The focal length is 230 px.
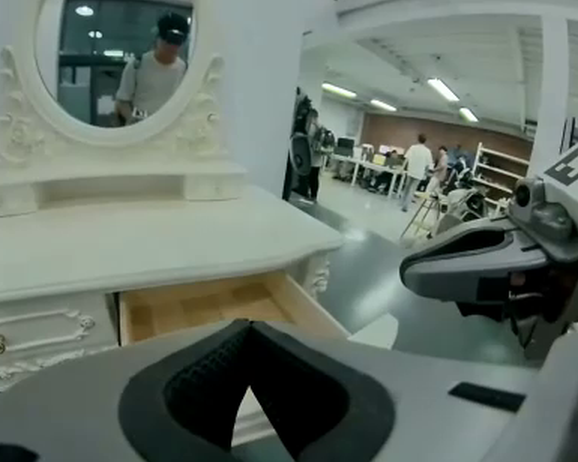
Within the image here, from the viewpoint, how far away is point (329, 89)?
4.01 m

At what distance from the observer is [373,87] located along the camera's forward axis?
4.16 m

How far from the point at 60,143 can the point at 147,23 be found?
16.21 inches

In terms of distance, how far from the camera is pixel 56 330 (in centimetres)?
23.0

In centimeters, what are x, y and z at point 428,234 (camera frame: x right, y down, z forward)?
(186.8, 7.6, 289.4)

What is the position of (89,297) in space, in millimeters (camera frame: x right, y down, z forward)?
(-289, 109, 253)

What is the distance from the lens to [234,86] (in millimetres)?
620

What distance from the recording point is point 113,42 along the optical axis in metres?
0.36

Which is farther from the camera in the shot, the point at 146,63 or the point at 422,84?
the point at 422,84

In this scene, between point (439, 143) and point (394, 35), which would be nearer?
point (394, 35)

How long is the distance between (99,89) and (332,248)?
72.3 centimetres

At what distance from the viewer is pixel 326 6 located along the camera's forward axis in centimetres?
208.3

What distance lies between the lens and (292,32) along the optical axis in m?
0.66

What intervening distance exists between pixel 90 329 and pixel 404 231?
11.050ft

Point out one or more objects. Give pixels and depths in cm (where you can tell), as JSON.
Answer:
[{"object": "drawer", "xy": [198, 305], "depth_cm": 42.9}, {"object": "oval mirror", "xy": [120, 39]}]

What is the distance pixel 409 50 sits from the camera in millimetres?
2631

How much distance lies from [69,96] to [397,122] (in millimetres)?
5824

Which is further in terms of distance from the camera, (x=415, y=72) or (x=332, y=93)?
(x=332, y=93)
